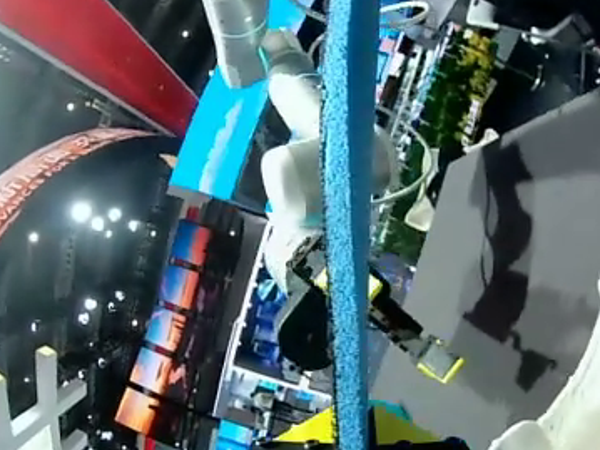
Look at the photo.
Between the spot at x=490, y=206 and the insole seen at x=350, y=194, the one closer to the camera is the insole seen at x=350, y=194.
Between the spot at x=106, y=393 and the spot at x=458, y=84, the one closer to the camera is the spot at x=458, y=84.
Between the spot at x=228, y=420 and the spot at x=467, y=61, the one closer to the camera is the spot at x=467, y=61.
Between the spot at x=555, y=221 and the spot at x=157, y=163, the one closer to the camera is the spot at x=555, y=221.
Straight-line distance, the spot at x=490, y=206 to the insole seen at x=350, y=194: 0.6 metres.
